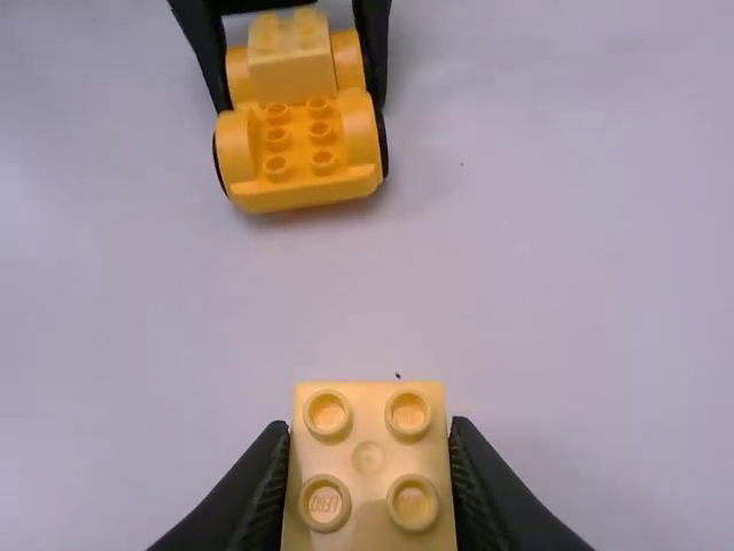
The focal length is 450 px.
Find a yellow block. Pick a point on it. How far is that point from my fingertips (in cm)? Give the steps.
Where the fingertips would meet: pixel (371, 445), depth ≈ 9.5 cm
Yellow block: pixel (287, 155), depth ≈ 16.0 cm
Ahead = object depth − fingertip depth = 16.0 − 9.5 = 6.5 cm
Right of the fingertips ≈ -3.0 cm
Down from the fingertips ≈ -7.9 cm
Total distance = √(ahead² + right² + down²) = √(6.5² + (-3.0)² + (-7.9)²) = 10.7 cm
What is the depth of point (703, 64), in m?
0.21
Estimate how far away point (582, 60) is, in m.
0.22
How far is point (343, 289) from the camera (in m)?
0.15
